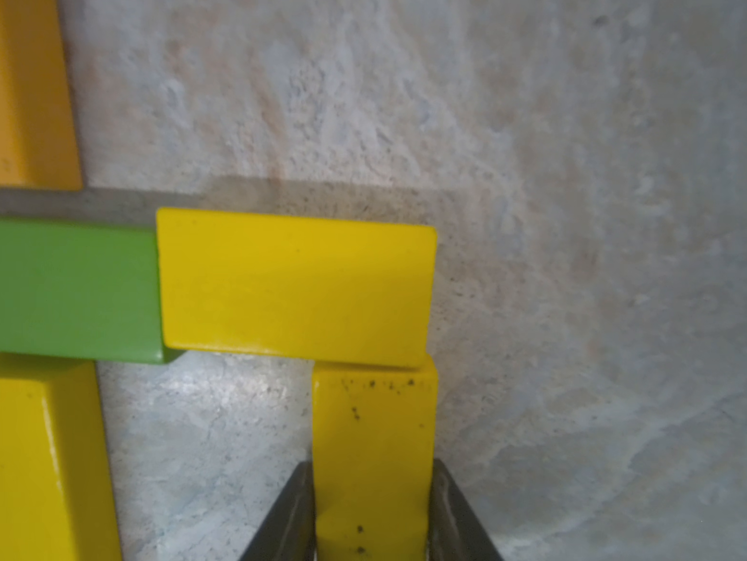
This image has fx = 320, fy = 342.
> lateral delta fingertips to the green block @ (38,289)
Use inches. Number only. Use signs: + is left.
+3.0
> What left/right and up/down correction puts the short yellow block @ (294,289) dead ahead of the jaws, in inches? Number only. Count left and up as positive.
(+0.7, +2.2)
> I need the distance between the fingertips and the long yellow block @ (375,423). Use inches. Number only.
1.1
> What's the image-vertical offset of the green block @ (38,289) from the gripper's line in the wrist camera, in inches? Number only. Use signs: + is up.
+2.2
